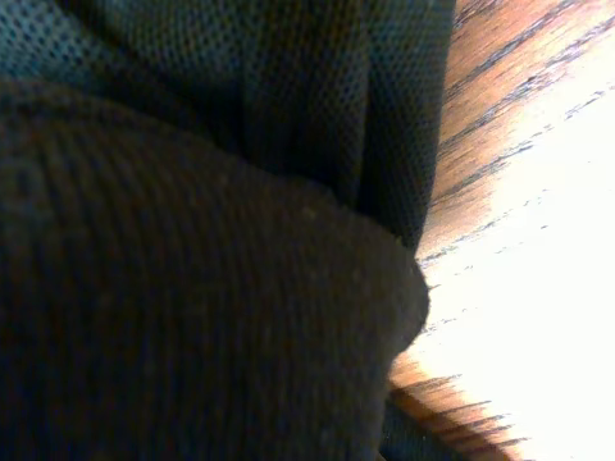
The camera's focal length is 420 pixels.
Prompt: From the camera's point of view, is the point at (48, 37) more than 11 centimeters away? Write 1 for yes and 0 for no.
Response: 0

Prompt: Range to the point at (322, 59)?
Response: 6.0 centimeters

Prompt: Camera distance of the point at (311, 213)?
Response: 6.2 centimeters

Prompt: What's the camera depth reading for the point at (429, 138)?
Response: 7.2 centimeters

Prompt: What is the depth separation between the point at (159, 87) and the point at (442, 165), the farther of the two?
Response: 2.0 centimeters

